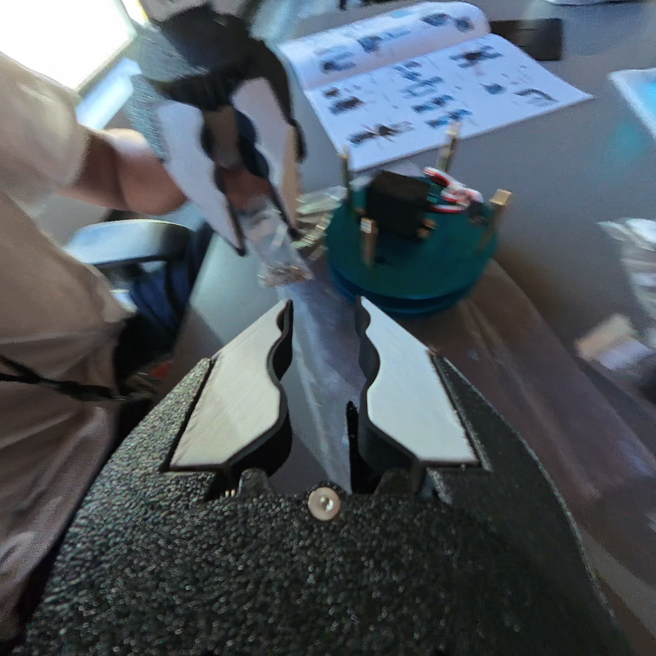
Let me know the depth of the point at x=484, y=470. I'd estimate 6.1 cm.
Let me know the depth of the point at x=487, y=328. I'd estimate 19.9 cm.
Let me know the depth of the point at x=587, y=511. I'd estimate 14.5 cm.
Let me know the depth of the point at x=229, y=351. I'd estimate 9.6 cm.
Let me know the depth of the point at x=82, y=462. I'd estimate 28.5 cm.
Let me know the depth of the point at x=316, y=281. I'd estimate 24.0 cm.
